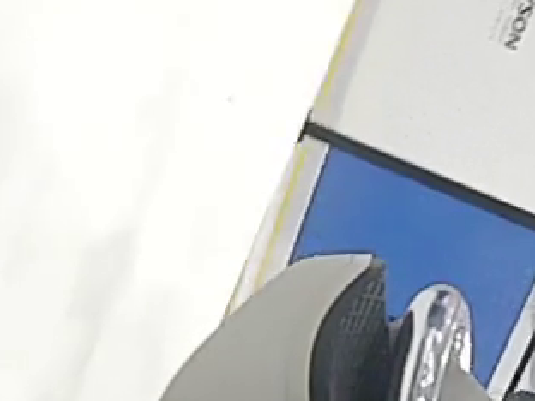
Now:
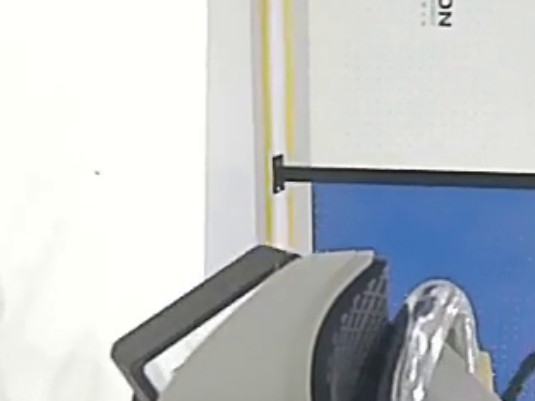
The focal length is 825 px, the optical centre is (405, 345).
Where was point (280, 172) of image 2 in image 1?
[307, 127]
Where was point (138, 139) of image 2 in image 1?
[273, 81]
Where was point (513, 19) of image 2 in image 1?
out of view
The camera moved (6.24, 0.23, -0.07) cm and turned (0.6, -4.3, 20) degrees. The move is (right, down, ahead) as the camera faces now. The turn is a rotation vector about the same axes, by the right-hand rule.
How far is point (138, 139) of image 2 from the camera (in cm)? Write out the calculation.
Same point in image 1: (273, 81)
Lens distortion: small
Without the rotation = (273, 81) rotated by (-0.6, 4.3, -20) degrees = (256, 143)
Parallax in x = 256 - 138 = 118 px
Pixels from centre = 256 - 405 = -149 px
Depth = (focal length * move right - pixels from centre * move ahead) / parallax = (825 * 6.24 - (-149) * (-0.07)) / 118 = (5148 - 10.43) / 118 = 5137.57 / 118 = 43.5 cm
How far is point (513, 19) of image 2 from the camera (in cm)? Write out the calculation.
Same point in image 1: out of view, so can't triangulate
Estimated depth ≈ 279.4 cm
